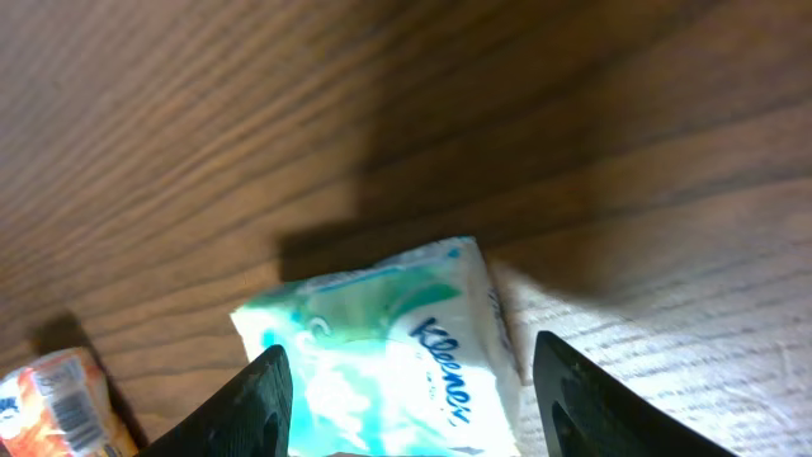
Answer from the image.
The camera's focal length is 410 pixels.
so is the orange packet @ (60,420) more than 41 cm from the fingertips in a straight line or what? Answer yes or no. no
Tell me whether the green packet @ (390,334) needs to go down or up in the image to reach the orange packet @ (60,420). down
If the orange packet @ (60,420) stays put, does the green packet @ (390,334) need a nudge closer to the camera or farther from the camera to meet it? farther
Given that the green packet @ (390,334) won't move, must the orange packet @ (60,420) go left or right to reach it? right
